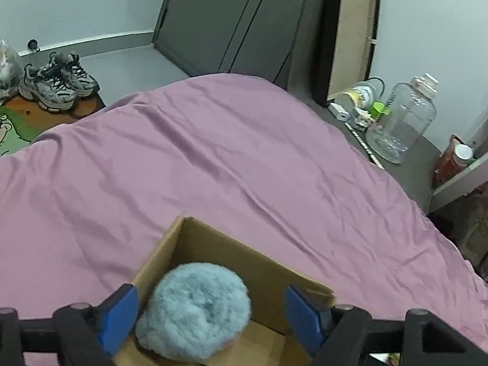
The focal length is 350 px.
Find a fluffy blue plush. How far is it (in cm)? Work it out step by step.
Location: (197, 309)
Opposite edges: (153, 291), (238, 334)
Apparent size = sqrt((238 - 153)^2 + (334 - 291)^2) = 95 px
Real size ≈ 7.5 cm
Distance from the camera = focal length * real size / apparent size = 350 * 7.5 / 95 = 27.6 cm
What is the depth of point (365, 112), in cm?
76.1
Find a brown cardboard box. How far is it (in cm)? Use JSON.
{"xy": [266, 353], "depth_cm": 31.2}
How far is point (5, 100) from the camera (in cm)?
99.4
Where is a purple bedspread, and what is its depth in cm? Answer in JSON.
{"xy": [50, 226], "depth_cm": 33.4}
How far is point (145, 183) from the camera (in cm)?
40.8
